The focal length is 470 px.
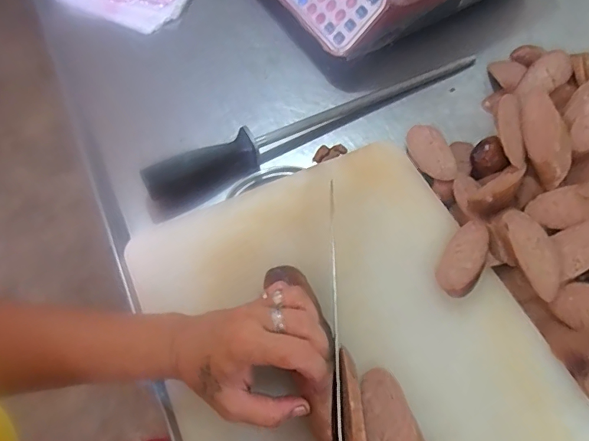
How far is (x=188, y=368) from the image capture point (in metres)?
0.340

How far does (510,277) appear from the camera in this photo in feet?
1.366

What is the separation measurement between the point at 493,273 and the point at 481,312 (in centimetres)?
4.2

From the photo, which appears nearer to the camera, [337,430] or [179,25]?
[337,430]

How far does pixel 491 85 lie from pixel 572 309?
11.89 inches

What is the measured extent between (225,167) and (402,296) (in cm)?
22.2

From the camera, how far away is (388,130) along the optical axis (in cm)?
55.2

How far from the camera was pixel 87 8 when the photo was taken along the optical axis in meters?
0.650

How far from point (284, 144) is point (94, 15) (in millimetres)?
351

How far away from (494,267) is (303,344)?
0.206 metres

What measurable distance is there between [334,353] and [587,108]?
0.319 metres

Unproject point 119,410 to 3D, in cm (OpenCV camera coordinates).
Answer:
(-44.2, 48.1, 119.5)

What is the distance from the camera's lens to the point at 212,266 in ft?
1.444

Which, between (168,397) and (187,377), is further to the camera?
(168,397)

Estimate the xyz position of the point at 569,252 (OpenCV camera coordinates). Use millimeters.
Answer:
(235, 27, 403)

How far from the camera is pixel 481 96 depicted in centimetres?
56.8

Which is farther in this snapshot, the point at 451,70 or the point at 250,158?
the point at 451,70

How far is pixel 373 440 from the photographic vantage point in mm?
337

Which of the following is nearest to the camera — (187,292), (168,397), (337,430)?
(337,430)

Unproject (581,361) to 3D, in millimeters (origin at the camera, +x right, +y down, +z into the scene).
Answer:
(221, 109, 365)

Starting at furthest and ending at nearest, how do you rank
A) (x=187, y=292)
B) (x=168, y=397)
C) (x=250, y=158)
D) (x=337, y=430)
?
(x=250, y=158), (x=187, y=292), (x=168, y=397), (x=337, y=430)

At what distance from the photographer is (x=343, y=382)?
0.344 meters

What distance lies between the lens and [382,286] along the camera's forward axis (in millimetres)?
415
